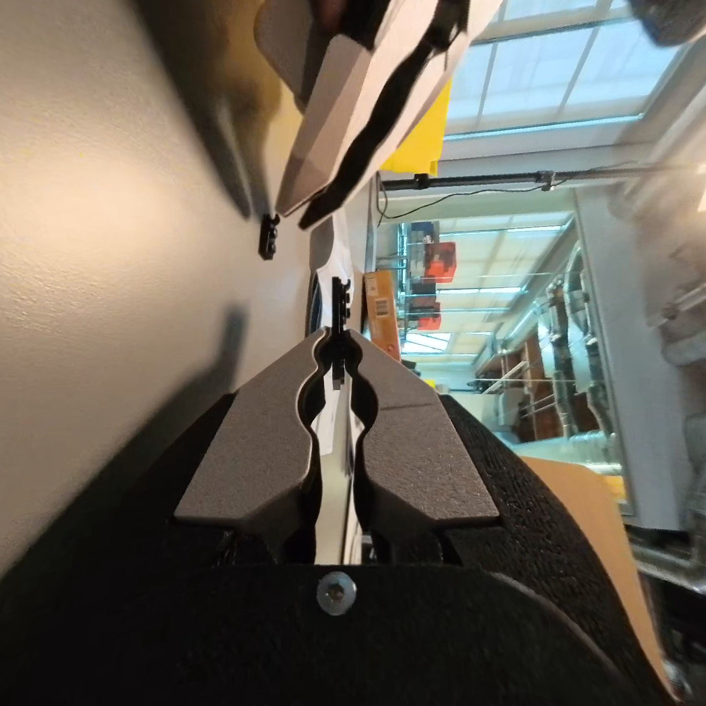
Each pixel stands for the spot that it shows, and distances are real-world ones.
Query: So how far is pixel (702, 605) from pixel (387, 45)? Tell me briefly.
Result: I get 4.18 metres.
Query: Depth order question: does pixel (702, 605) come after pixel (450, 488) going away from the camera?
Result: yes
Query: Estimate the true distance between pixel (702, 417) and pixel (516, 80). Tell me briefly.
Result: ~2.89 metres
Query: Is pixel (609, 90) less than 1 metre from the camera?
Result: no
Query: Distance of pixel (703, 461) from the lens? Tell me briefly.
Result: About 2.33 metres.
